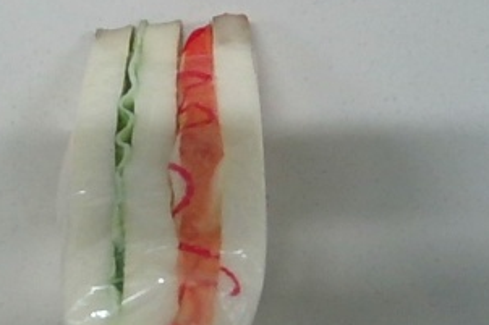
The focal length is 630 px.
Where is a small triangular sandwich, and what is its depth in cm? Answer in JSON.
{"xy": [164, 267], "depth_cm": 13.5}
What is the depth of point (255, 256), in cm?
13.8
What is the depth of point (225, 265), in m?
0.136
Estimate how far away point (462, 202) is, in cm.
21.2
